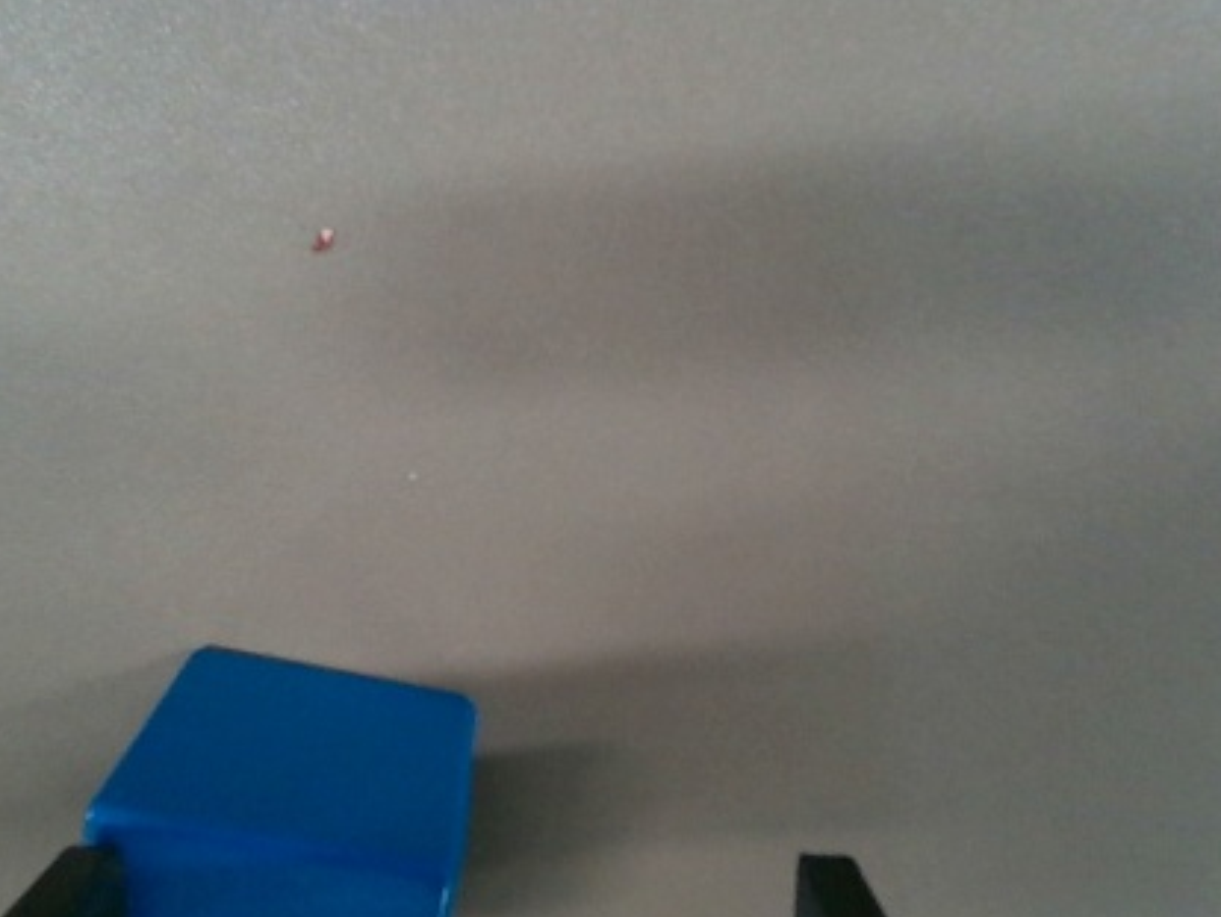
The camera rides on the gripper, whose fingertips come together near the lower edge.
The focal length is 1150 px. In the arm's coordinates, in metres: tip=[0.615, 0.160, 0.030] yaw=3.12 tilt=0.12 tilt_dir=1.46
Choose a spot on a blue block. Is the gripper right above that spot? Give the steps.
Blue block: pixel (293, 894)
Going straight down, the gripper lands at: (471, 882)
Gap right in the picture ≈ -0.023 m
Gap up in the picture ≈ 0.006 m
Picture right, in the arm's axes = (cos(yaw), sin(yaw)) = (cos(3.12), sin(3.12)) = (-1.000, 0.022)
Picture up, in the arm's axes = (-sin(yaw), cos(yaw)) = (-0.022, -1.000)
Move = gap right × picture right + gap up × picture up = -0.023 × (-1.000, 0.022) + 0.006 × (-0.022, -1.000) = (0.023, -0.007) m
Goal = tip + move = (0.615, 0.160) + (0.023, -0.007) = (0.638, 0.153) m
Distance to move = √(0.023² + (-0.007)²) = 0.024 m
Lined up (within 0.02 m)? 0.024 ≥ 0.02, so no
